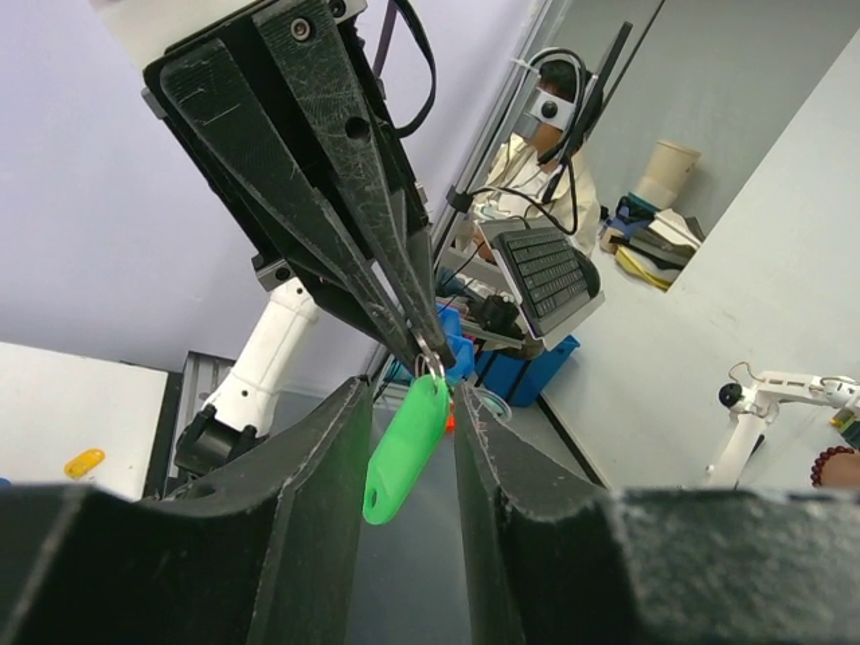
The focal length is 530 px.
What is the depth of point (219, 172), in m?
0.18
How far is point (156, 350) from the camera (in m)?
0.82
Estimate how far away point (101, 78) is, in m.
0.61
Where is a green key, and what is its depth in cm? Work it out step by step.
Pixel: (405, 450)
Opposite edges: (366, 520), (444, 377)
Span in pixels = √((444 − 366)² + (520 − 377)²) = 163 px
True span ≈ 4.7 cm
Distance = focal length × true span / span in pixels = 530 × 4.7 / 163 = 15.3 cm
